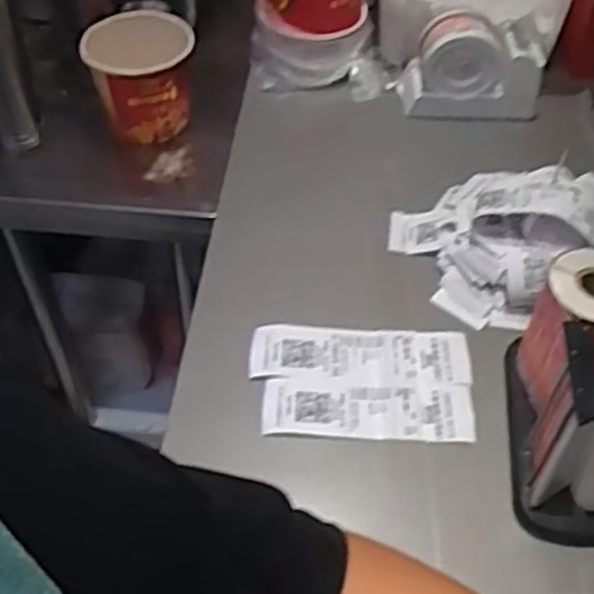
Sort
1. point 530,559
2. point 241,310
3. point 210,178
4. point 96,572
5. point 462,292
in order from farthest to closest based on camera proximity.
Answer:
1. point 210,178
2. point 241,310
3. point 462,292
4. point 530,559
5. point 96,572

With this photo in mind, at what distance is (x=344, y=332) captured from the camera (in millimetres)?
695

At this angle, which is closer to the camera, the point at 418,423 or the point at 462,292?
the point at 418,423

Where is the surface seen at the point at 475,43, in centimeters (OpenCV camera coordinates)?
(19.6, -27.8, 83.8)

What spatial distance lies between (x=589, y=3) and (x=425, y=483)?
0.626 meters

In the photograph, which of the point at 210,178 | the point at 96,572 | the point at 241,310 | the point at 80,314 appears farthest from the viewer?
the point at 80,314

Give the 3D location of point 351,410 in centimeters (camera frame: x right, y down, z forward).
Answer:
(4.5, 9.4, 64.7)

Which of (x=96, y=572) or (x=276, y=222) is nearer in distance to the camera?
(x=96, y=572)

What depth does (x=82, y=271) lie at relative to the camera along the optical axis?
4.357 feet

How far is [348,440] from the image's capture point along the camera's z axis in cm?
63.2

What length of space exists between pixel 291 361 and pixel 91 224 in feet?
1.184

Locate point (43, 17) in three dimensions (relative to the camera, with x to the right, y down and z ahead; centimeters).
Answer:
(-35.6, -39.2, 108.2)

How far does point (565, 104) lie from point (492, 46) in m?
0.137

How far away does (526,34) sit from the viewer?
901 mm

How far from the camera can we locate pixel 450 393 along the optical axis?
2.153 ft

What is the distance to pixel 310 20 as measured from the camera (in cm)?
92.8

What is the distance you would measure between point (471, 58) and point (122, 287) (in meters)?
0.734

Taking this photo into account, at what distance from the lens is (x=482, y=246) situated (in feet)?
2.349

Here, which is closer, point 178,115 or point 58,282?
point 178,115

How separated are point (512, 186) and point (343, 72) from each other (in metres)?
0.300

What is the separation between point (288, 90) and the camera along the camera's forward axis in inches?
36.58

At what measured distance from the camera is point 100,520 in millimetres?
338

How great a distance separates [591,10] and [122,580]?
854mm
